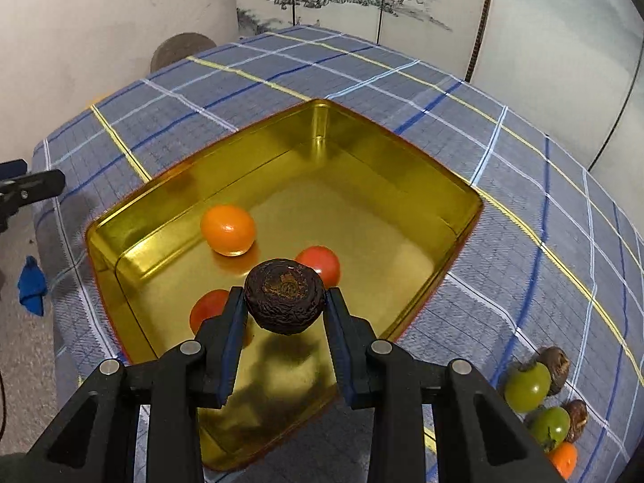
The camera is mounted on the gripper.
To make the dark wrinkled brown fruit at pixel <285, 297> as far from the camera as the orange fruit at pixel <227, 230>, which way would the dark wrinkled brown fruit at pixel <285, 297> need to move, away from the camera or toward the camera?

Away from the camera

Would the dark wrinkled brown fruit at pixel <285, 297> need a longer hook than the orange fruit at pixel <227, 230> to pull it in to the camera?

No

